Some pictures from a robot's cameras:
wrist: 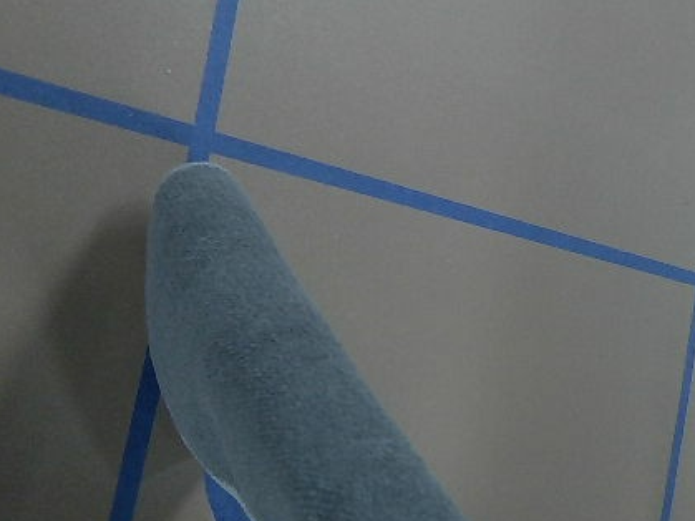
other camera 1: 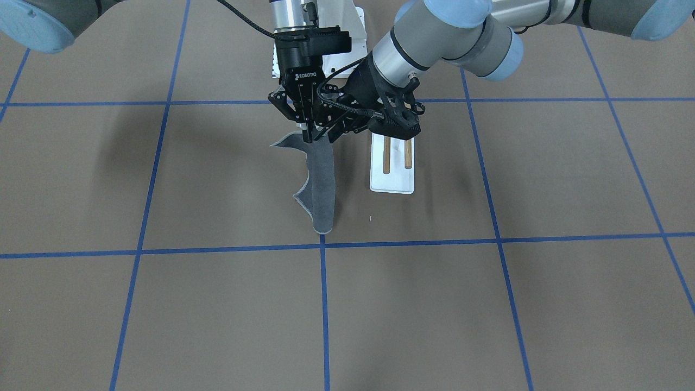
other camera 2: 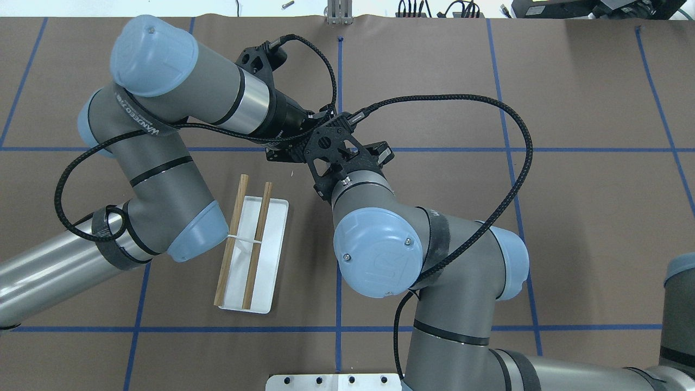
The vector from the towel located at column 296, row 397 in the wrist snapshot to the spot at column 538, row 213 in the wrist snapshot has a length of 11.6 inches.
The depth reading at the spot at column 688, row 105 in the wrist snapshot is 21.4 inches.
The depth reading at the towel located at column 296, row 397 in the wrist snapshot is 8.7 inches.
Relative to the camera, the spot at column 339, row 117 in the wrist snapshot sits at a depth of 15.7 inches.
